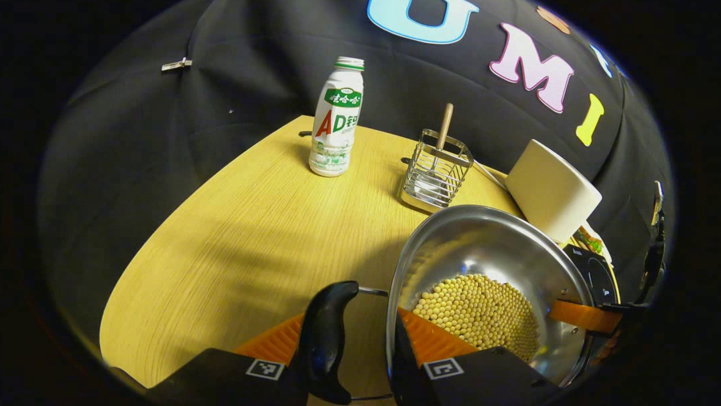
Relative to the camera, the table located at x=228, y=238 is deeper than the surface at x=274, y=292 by 27mm.
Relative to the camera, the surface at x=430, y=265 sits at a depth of 195mm.
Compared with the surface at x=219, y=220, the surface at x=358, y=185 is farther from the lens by 120mm.
